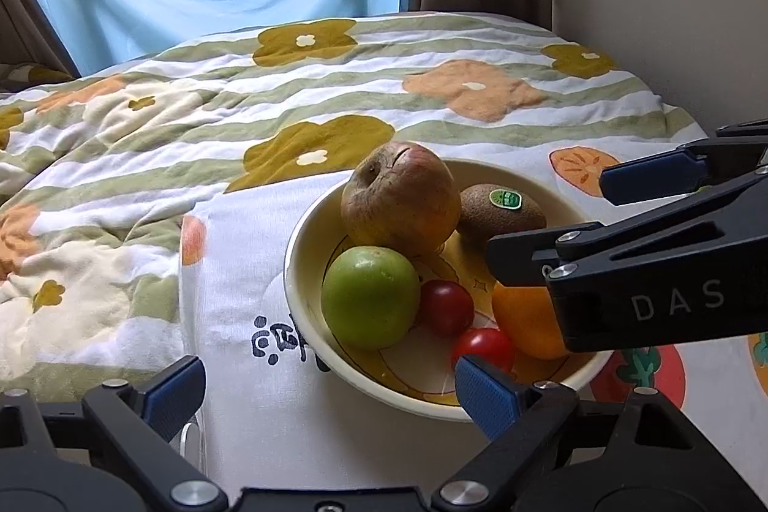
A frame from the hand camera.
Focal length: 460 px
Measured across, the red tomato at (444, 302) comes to 3.0 centimeters.
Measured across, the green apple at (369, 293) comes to 4.9 centimeters.
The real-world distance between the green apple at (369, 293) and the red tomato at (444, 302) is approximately 4.4 centimeters.
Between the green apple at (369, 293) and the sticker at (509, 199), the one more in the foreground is the green apple.
